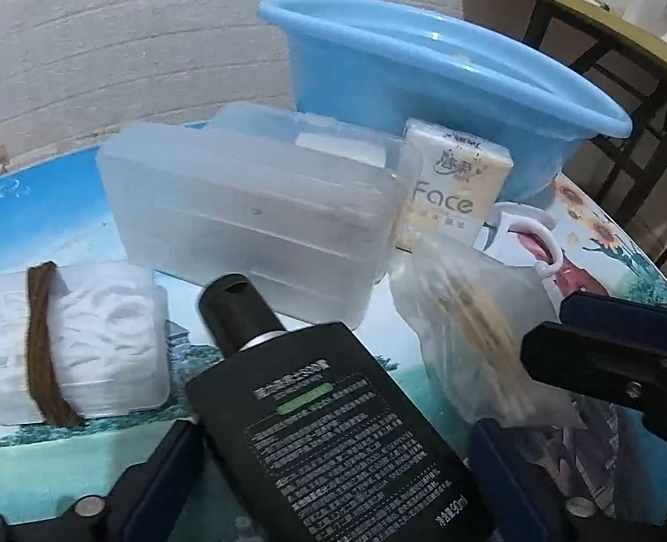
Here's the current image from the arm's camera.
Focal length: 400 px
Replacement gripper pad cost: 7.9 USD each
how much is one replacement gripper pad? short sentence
One replacement gripper pad costs 7.9 USD.

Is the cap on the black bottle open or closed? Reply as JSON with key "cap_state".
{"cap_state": "closed"}

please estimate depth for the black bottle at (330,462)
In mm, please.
90 mm

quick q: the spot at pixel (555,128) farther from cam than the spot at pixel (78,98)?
no

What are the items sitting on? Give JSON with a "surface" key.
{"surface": "table with a colourful printed top"}

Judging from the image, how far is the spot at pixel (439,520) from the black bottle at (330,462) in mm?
32 mm

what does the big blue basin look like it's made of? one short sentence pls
The basin seems to be made of plastic.

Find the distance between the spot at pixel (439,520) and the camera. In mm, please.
83 mm

